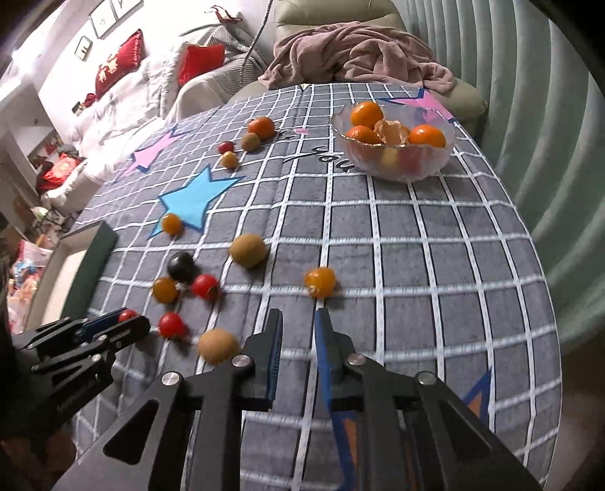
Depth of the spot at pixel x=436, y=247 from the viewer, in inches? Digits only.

6.1

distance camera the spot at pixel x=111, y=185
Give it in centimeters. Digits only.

39.7

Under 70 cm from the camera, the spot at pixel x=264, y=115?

Yes.

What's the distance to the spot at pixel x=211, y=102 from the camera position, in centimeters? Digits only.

74.2

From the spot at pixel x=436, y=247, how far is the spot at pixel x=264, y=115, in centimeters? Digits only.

37.1

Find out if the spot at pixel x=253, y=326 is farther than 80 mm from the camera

Yes.

